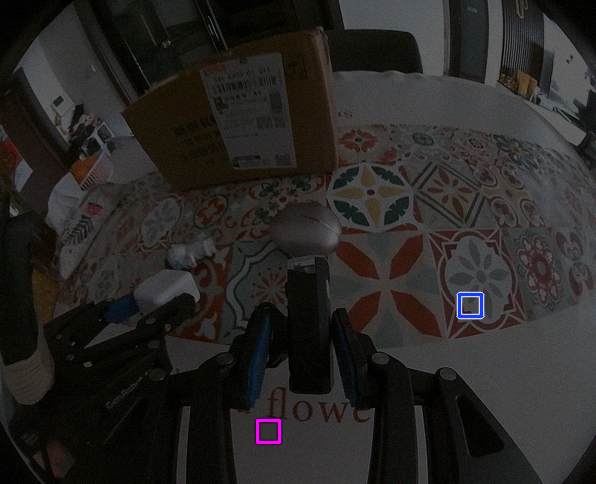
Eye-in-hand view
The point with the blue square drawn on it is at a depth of 14.5 cm.
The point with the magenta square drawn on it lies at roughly 13.4 cm from the camera.
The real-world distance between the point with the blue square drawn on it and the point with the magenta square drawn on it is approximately 18.5 cm.
